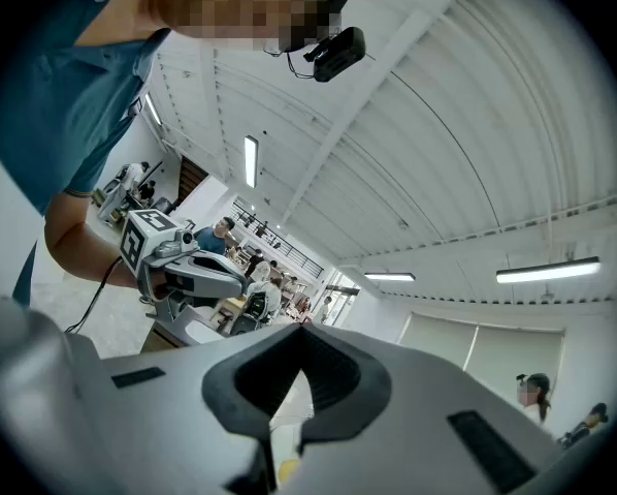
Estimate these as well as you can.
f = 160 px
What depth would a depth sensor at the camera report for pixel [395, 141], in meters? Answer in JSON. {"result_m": 1.12}
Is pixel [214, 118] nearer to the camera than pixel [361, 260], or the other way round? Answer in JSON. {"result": "pixel [214, 118]"}
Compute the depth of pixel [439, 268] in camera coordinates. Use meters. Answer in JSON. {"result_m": 2.05}
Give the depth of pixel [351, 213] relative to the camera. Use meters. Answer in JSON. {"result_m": 2.30}
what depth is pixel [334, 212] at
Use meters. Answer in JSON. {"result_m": 2.53}
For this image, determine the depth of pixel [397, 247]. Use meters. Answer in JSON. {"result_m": 2.32}
